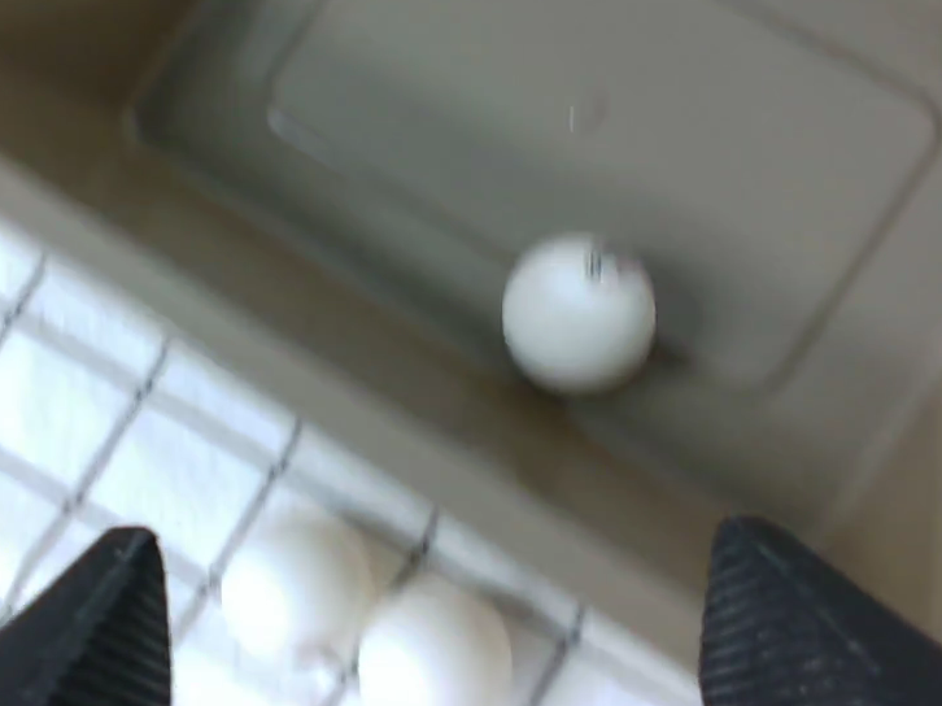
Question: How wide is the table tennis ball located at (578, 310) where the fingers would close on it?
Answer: 1.5 inches

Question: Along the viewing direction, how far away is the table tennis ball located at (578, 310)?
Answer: 11.9 inches

